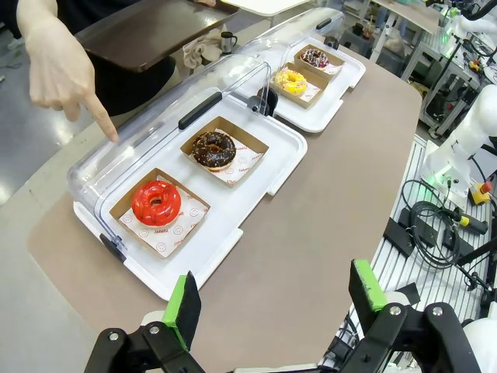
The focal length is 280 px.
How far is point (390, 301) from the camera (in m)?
0.10
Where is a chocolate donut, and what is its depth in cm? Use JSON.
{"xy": [214, 151], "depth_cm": 57.4}
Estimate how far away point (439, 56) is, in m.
1.60
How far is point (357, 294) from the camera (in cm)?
11.8
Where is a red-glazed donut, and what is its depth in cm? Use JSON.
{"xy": [156, 203], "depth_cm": 49.7}
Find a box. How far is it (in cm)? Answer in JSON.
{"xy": [123, 206], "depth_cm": 49.3}
